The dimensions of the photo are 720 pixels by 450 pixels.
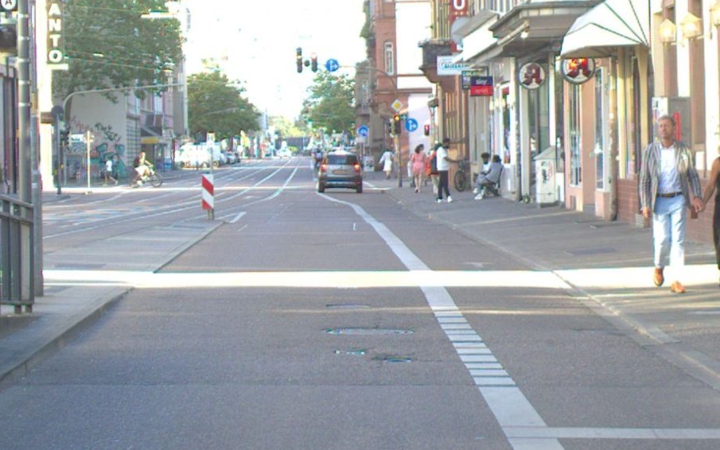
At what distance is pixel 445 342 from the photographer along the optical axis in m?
20.6

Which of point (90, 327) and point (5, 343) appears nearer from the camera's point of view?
point (5, 343)

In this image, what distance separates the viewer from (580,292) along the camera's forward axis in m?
26.5

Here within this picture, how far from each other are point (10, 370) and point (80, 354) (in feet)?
9.00

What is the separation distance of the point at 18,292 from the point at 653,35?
21774 millimetres

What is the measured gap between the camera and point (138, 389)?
1660cm

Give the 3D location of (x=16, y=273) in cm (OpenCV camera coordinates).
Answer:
(-268, 37, 2125)

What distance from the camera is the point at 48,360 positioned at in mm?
18173

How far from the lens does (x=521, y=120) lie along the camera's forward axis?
78.5 m

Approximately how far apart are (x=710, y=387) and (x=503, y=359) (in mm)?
2424

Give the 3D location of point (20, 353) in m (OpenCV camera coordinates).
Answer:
(-2.28, 0.86, 18.30)

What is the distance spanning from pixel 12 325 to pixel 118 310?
161 inches

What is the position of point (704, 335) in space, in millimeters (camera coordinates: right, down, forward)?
(2720, 870, 21537)

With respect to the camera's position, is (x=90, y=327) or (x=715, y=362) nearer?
(x=715, y=362)

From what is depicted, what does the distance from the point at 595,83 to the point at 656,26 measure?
1443 centimetres

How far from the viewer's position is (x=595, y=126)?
55594 millimetres

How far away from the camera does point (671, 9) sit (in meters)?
41.5

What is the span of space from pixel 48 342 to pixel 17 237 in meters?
2.51

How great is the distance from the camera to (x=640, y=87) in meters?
46.0

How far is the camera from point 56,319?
71.8 feet
